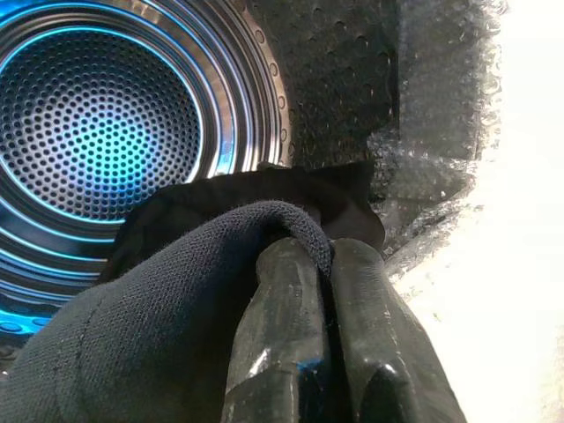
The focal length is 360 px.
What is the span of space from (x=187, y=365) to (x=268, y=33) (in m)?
0.593

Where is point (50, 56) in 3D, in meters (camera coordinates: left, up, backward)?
(0.357, 0.236, -0.541)

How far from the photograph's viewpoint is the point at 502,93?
200 mm

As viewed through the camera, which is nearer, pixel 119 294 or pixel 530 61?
pixel 119 294

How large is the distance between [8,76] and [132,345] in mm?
619

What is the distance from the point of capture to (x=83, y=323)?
0.079 metres

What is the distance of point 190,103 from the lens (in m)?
0.633

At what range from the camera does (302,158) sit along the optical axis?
2.090ft

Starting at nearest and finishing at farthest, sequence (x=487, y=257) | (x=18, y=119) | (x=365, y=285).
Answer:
(x=365, y=285) → (x=487, y=257) → (x=18, y=119)

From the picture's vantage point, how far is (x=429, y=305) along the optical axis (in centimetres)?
18.2

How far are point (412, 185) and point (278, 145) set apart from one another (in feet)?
1.418

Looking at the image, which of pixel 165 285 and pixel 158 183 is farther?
pixel 158 183

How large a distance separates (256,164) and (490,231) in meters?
0.513

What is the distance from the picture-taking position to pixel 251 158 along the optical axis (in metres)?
0.672

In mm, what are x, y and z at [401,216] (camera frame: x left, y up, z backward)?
(-86, -4, -262)

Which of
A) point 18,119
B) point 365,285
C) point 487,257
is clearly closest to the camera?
point 365,285

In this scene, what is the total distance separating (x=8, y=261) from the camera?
0.542 metres

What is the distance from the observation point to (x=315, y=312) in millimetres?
62

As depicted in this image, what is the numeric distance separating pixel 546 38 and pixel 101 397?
0.858 feet

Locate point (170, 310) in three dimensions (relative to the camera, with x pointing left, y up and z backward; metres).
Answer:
(0.025, -0.022, -0.078)

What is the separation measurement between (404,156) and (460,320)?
0.125 m

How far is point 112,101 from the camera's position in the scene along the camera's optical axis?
0.590 meters
